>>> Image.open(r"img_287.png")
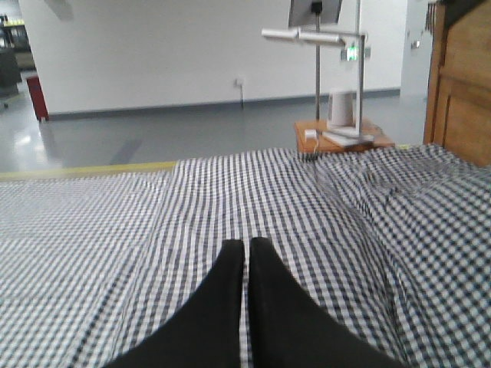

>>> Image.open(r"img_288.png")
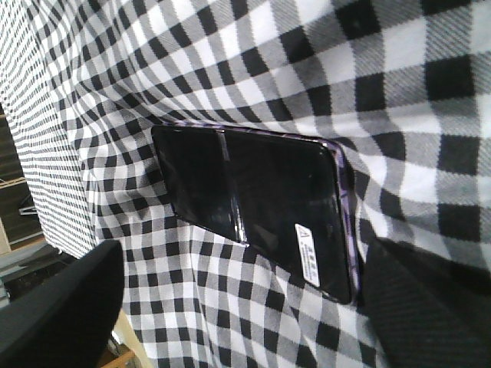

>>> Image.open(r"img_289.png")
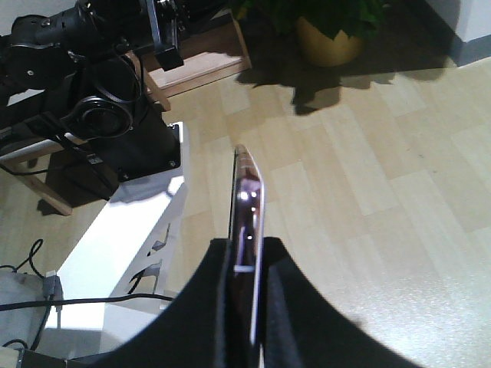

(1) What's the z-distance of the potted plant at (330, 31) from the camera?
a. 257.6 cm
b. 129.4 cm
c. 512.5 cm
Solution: b. 129.4 cm
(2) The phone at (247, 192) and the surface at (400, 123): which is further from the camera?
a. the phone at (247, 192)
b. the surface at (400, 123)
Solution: b. the surface at (400, 123)
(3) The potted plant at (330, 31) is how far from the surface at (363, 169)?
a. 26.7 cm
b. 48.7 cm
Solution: b. 48.7 cm
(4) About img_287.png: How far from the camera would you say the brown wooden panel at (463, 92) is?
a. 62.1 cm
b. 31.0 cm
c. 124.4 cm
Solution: c. 124.4 cm
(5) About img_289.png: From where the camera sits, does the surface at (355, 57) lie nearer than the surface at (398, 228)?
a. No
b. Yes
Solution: a. No
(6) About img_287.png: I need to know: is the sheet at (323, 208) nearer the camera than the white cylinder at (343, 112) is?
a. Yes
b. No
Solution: a. Yes
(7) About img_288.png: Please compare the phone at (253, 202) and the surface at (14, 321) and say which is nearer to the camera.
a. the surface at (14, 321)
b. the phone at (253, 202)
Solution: a. the surface at (14, 321)
